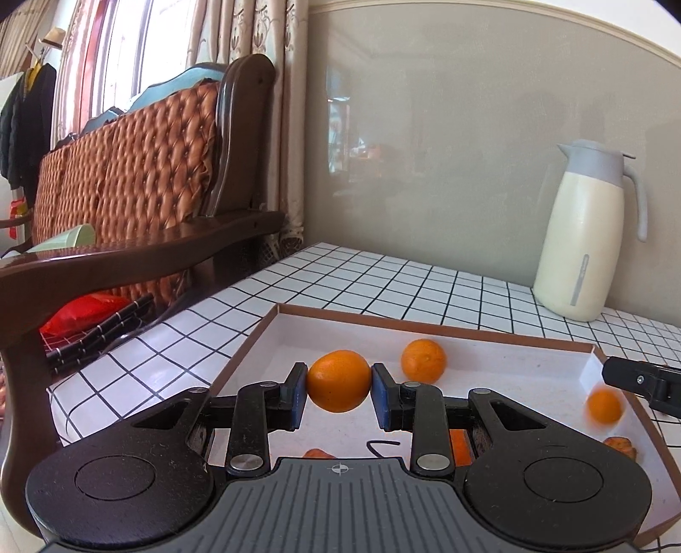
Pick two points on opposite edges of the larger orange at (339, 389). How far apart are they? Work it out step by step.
True span ≈ 2.8 cm
Opposite edges: (339, 350), (339, 412)
Span in the image = 412 − 350 = 62 px
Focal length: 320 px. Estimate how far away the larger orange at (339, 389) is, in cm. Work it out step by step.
Depth = focal length × true span ÷ span in the image = 320 × 2.8 ÷ 62 = 14.5 cm
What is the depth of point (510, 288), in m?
0.489
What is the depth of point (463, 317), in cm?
39.1
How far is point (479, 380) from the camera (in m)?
0.266
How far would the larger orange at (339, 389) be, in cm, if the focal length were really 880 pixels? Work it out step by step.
Depth = focal length × true span ÷ span in the image = 880 × 2.8 ÷ 62 = 39.7 cm
